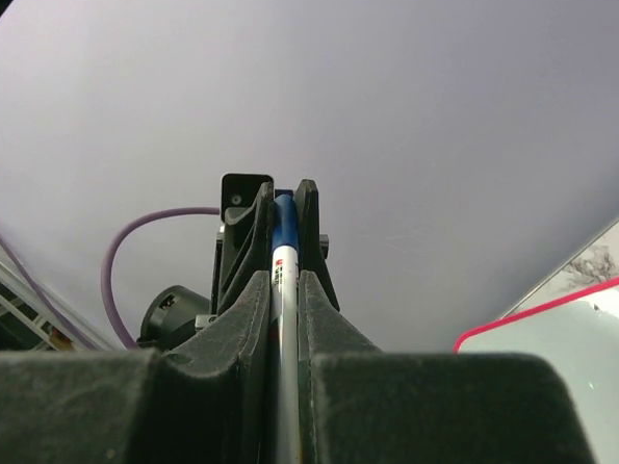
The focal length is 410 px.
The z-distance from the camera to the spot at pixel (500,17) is 61.1cm.
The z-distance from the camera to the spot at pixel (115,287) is 74.6cm.
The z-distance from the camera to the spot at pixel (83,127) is 68.3cm.
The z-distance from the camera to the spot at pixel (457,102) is 64.1cm.
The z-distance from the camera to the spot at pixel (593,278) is 57.5cm.
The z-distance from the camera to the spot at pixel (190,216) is 70.8cm.
